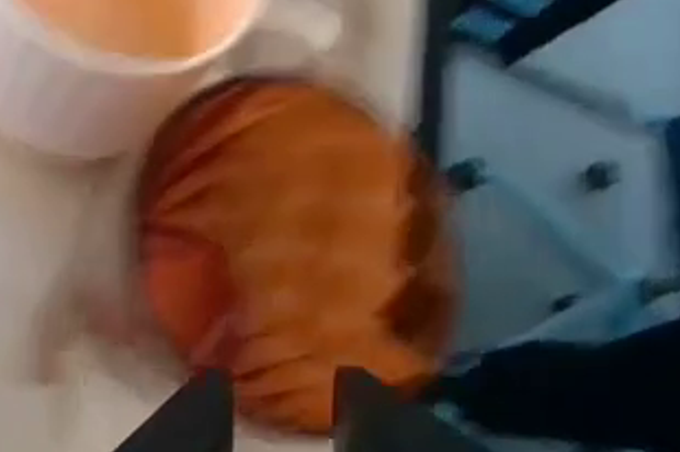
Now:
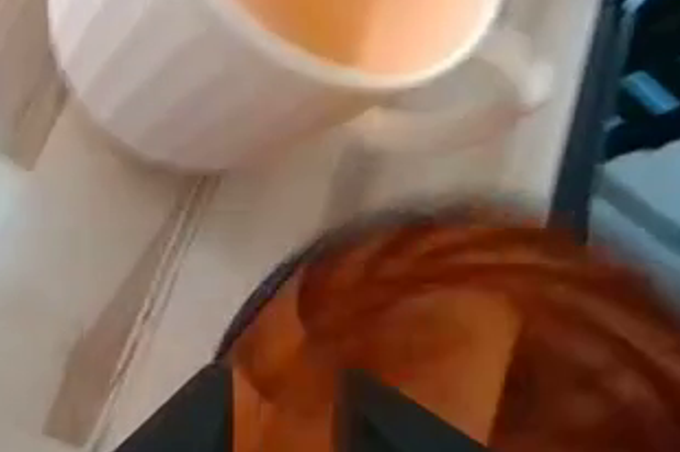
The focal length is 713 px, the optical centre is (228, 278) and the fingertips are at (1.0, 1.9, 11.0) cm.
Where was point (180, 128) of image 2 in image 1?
[64, 132]
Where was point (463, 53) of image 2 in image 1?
[246, 24]
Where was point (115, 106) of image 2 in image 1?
[17, 124]
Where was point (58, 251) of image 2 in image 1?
[4, 243]
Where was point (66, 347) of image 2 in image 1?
[27, 317]
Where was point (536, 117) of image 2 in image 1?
[383, 48]
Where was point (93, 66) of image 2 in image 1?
out of view
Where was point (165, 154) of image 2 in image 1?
[68, 148]
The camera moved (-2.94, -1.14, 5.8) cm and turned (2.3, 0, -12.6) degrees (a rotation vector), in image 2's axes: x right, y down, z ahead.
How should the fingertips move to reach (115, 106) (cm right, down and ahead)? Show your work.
Same point in image 1: (17, 124)
Lens distortion: small
Corrected for the turn = (17, 124) rotated by (-2.3, 0, 12.6) degrees = (54, 112)
Parallax in x = 54 - 115 = -61 px
Pixels from centre = 54 - 228 = -174 px
Depth = (focal length * move right - pixels from centre * move ahead) / parallax = (713 * (-2.94) - (-174) * 5.8) / (-61) = (-2096.22 - (-1009.2)) / (-61) = -1087.02 / (-61) = 17.8 cm
Right of the camera = (x - centre x) * depth / focal length = (115 - 228) * 17.8 / 713 = -2.8 cm
Down from the camera = (y - centre y) * depth / focal length = (106 - 278) * 17.8 / 713 = -4.3 cm
From the fingertips = (right, down, depth) - fingertips = (-2.8, -4.3, 17.8) - (1.0, 1.9, 11.0) = (-3.8, -6.2, 6.8) cm
Between the fingers? no
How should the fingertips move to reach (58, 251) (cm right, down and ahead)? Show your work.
Same point in image 1: (4, 243)
Lens distortion: small
Corrected for the turn = (4, 243) rotated by (-2.3, 0, 12.6) degrees = (14, 224)
Parallax in x = 14 - 58 = -44 px
Pixels from centre = 14 - 228 = -214 px
Depth = (focal length * move right - pixels from centre * move ahead) / parallax = (713 * (-2.94) - (-214) * 5.8) / (-44) = (-2096.22 - (-1241.2)) / (-44) = -855.02 / (-44) = 19.4 cm
Right of the camera = (x - centre x) * depth / focal length = (58 - 228) * 19.4 / 713 = -4.6 cm
Down from the camera = (y - centre y) * depth / focal length = (251 - 278) * 19.4 / 713 = -0.7 cm
From the fingertips = (right, down, depth) - fingertips = (-4.6, -0.7, 19.4) - (1.0, 1.9, 11.0) = (-5.6, -2.6, 8.4) cm
Between the fingers? no
